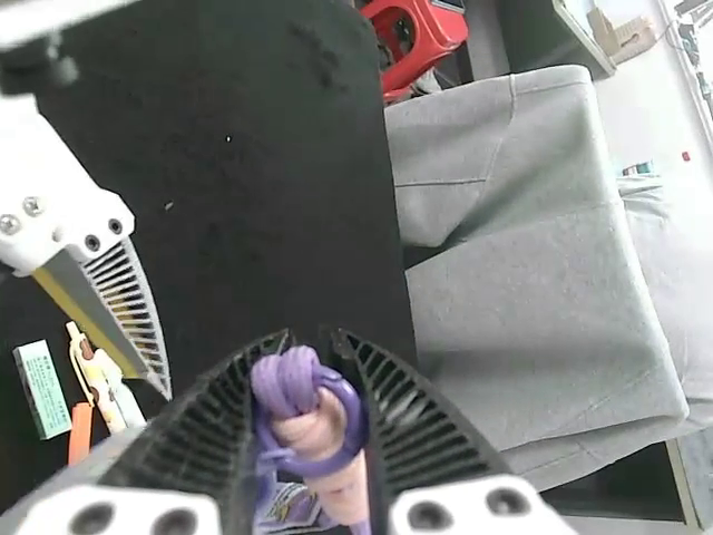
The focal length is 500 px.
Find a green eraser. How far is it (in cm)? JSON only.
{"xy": [33, 359], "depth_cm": 32.9}
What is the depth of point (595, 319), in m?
0.59
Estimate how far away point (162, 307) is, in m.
0.41
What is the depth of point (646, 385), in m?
0.57
